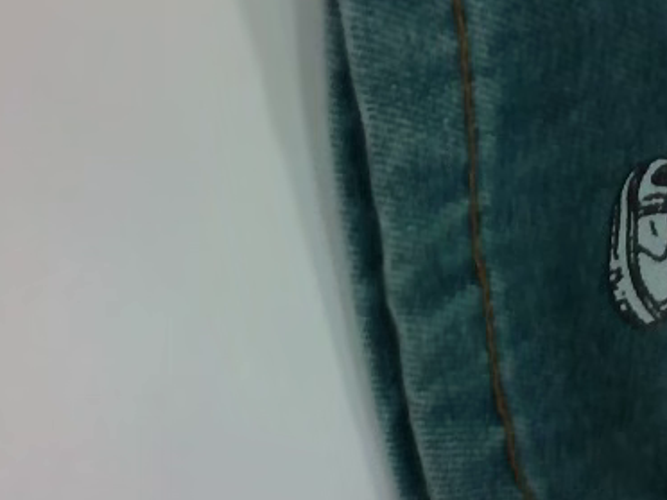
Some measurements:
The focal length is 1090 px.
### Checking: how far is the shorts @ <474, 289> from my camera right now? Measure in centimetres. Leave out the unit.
15.0

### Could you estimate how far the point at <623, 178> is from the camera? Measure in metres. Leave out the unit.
0.161

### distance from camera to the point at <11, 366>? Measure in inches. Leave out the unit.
5.2

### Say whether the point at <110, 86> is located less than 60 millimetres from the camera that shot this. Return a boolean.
false

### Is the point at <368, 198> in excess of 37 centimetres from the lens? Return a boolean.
false

